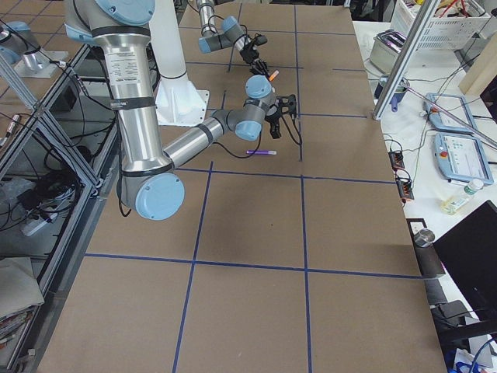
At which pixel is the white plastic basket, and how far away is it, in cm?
(454, 24), 184.8 cm
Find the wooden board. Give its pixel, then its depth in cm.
(482, 70), 159.9 cm
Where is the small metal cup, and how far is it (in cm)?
(424, 238), 108.5 cm
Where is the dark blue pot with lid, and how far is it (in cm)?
(399, 96), 164.0 cm
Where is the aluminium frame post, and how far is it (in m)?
(402, 71), 1.205 m
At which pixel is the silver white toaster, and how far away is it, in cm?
(387, 45), 175.7 cm
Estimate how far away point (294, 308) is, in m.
0.934
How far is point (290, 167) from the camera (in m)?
1.268
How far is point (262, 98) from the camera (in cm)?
89.9
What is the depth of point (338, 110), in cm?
148.4
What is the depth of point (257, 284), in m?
0.978
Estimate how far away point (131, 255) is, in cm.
103.8
